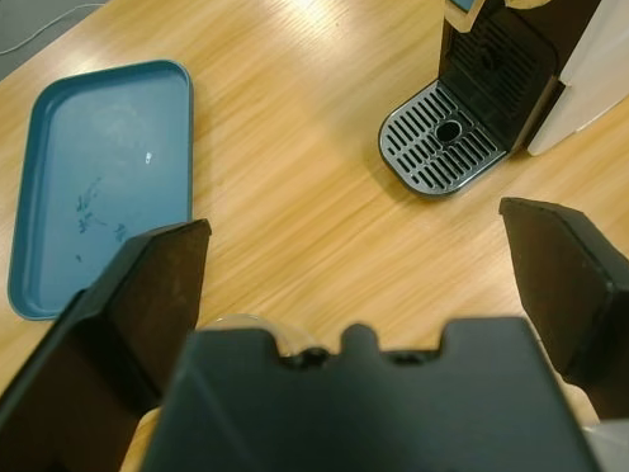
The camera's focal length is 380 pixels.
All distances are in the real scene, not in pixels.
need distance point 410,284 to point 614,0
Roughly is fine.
205 millimetres
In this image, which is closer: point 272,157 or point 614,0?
point 614,0
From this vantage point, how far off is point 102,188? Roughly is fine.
377 millimetres
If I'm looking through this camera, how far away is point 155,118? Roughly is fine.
383 millimetres
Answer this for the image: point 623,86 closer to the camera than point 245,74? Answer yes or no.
yes
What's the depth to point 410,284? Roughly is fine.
288 millimetres
